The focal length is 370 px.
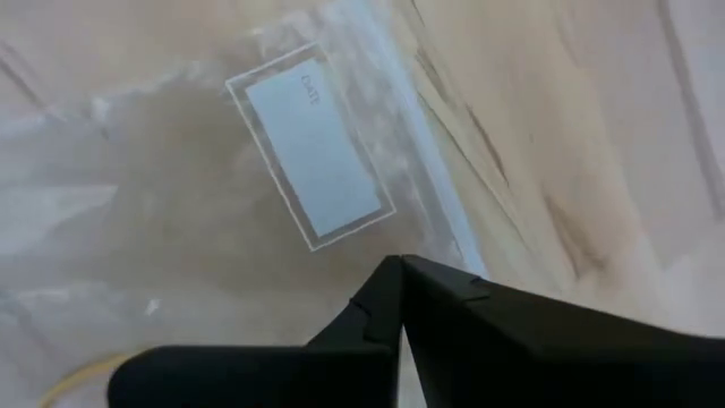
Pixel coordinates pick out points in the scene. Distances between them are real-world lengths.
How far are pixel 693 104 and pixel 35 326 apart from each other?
0.223 m

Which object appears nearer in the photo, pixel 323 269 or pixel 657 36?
pixel 323 269

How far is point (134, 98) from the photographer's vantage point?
0.292 ft

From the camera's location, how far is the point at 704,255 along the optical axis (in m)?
0.151

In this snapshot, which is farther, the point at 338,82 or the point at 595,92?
the point at 595,92

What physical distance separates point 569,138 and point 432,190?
5.4 cm

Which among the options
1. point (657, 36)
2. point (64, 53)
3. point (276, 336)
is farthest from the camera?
point (657, 36)

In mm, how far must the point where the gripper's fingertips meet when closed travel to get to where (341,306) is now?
21

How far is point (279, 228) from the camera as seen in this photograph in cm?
10.3

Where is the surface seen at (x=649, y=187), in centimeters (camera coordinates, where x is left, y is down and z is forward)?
(-10.9, -0.7, 13.8)

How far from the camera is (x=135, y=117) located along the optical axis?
9.0 cm

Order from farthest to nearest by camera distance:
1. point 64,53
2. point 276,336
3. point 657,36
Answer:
point 657,36 → point 276,336 → point 64,53

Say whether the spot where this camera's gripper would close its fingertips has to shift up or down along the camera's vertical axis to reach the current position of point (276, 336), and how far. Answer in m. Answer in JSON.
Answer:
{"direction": "down", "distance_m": 0.020}

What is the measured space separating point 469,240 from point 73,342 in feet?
0.375

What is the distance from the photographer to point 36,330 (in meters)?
0.090

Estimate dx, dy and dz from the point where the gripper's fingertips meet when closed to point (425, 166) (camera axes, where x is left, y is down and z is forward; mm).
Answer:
(-8, -31, 3)

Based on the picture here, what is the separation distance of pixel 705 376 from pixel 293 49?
0.327 ft

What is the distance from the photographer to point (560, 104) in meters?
0.122

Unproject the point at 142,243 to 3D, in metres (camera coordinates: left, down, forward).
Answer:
(0.057, 0.010, 0.094)

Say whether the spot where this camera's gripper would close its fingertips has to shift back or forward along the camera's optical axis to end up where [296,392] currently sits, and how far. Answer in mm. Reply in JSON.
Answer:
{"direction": "back", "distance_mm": 74}

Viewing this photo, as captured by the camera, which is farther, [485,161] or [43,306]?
[485,161]

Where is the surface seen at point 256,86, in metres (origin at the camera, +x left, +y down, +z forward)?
(0.028, -0.031, 0.096)

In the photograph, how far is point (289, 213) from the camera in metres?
0.103

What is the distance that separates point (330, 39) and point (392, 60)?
19 mm

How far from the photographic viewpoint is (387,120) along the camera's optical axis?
10.7 cm

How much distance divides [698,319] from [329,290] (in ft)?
0.530

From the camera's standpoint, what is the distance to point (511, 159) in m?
0.120
